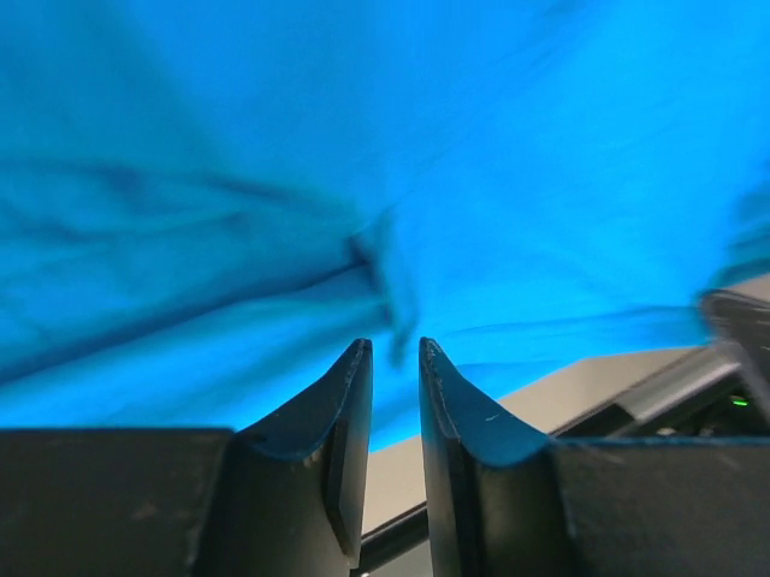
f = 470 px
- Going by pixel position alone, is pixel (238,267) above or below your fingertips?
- above
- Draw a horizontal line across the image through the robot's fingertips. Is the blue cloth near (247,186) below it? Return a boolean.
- false
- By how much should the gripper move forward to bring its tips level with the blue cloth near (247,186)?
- ~0.8 in
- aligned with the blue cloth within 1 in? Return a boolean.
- false
